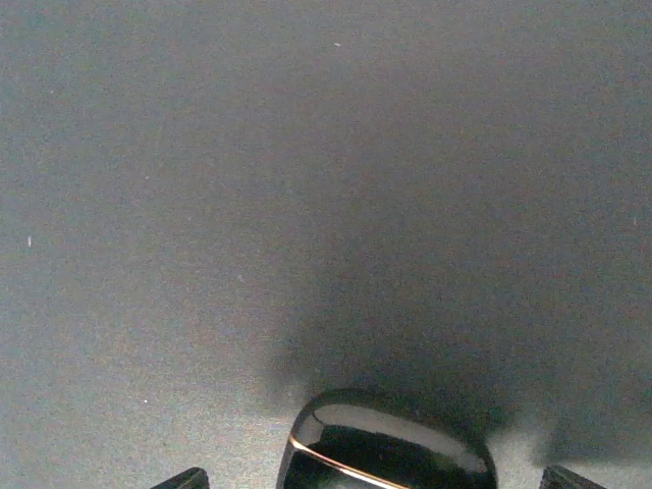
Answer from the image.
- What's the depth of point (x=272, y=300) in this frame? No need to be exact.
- Along the camera's viewing axis, point (x=272, y=300) is 13 centimetres out.
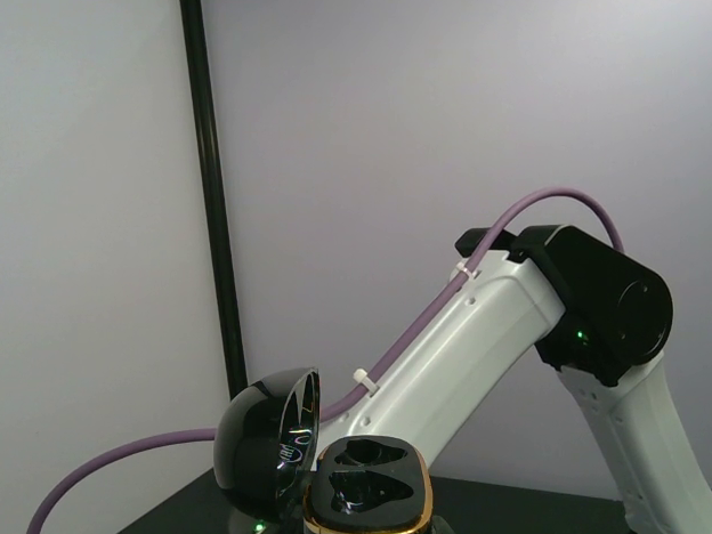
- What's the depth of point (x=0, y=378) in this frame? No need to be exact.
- Along the camera's viewing axis, point (x=0, y=378) is 64 centimetres out.
